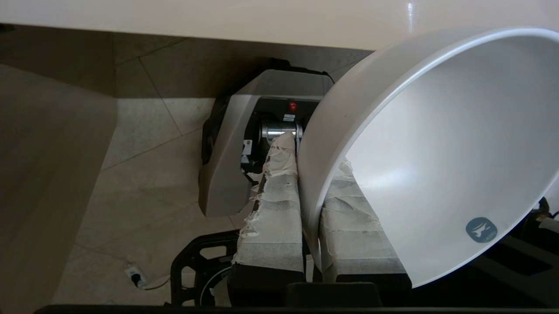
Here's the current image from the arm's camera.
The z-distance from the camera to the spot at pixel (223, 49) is 1.065 m.
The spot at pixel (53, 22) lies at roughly 0.169 m from the camera.
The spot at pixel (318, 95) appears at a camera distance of 0.985 m.
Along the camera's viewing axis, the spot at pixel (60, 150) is 0.445 m out.
